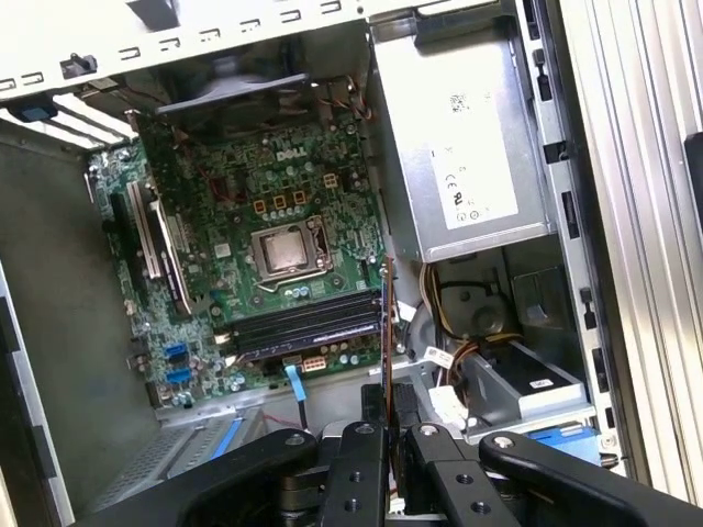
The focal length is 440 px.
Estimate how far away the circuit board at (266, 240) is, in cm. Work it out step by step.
Physical size ≈ 24.4 cm
Opposite edges: (118, 273), (378, 216)
Apparent size = sqrt((378 - 118)^2 + (273 - 216)^2) = 266 px
Distance from the camera = focal length * physical size / apparent size = 440 * 24.4 / 266 = 40.4 cm
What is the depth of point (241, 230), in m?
0.394
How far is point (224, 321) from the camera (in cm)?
39.7
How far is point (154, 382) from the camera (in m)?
0.400
